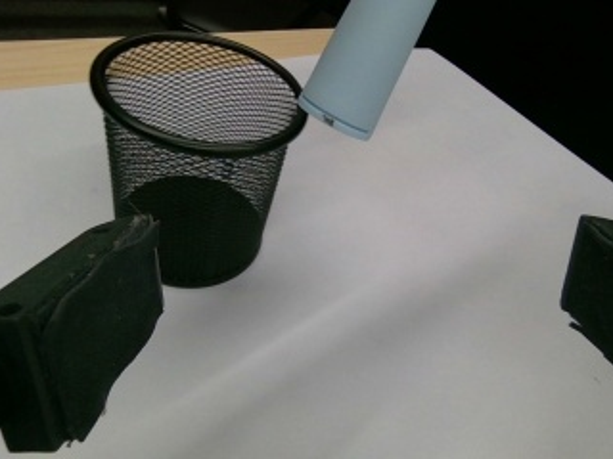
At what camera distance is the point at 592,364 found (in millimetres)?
264

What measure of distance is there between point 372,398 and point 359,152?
208mm

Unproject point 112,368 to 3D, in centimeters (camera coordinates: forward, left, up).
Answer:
(7.1, 3.2, -2.3)

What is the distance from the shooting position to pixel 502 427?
8.61 inches

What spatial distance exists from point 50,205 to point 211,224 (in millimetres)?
108

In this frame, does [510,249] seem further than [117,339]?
Yes

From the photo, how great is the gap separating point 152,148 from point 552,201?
37.1cm

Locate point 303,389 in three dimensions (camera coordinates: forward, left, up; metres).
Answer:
(0.206, 0.001, -0.079)

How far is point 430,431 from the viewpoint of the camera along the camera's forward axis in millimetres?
207

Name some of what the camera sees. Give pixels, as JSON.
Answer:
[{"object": "mesh cup", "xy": [196, 159]}]

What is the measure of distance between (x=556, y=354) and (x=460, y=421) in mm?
97

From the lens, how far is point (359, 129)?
0.146m

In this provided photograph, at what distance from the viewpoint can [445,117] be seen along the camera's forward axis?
43.7 cm

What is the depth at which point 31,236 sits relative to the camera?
0.736 feet

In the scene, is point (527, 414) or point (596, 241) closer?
point (596, 241)

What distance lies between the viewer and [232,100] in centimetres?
22.4

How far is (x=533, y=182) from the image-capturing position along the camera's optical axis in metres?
0.398

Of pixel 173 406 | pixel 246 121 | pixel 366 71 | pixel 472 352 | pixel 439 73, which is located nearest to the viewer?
pixel 366 71
